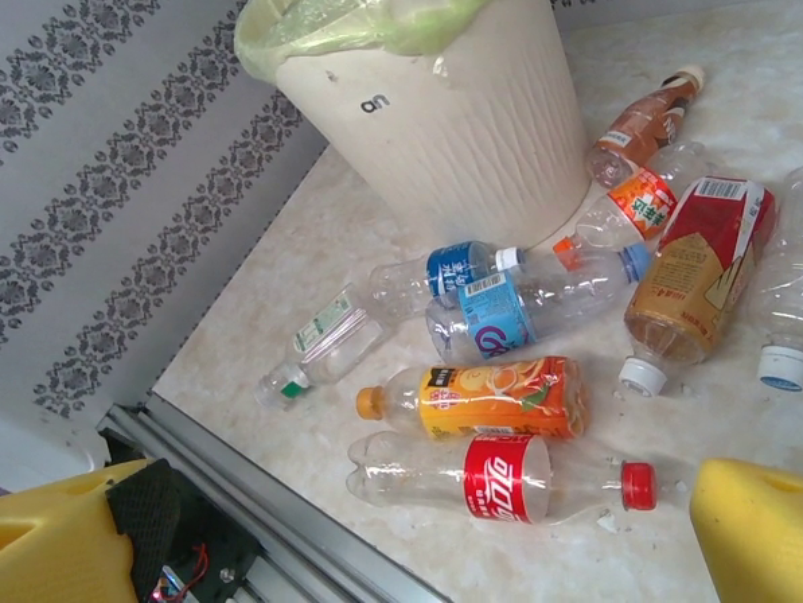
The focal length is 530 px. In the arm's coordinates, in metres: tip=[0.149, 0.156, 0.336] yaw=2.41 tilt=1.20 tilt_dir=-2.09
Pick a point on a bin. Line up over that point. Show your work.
Bin: pixel (444, 105)
Where the gripper would land: below the picture
Offset right in the picture ≈ -0.053 m
Offset up in the picture ≈ 0.334 m
Picture right, in the arm's axes = (cos(yaw), sin(yaw)) = (cos(2.41), sin(2.41)) = (-0.744, 0.668)
Picture up, in the arm's axes = (-sin(yaw), cos(yaw)) = (-0.668, -0.744)
Move = offset right × picture right + offset up × picture up = -0.053 × (-0.744, 0.668) + 0.334 × (-0.668, -0.744) = (-0.184, -0.284) m
Target = tip + move = (0.149, 0.156) + (-0.184, -0.284) = (-0.035, -0.128) m
Distance to move = √((-0.184)² + (-0.284)²) = 0.338 m
Lined up to begin with (within 0.02 m)? 0.338 ≥ 0.02, so no
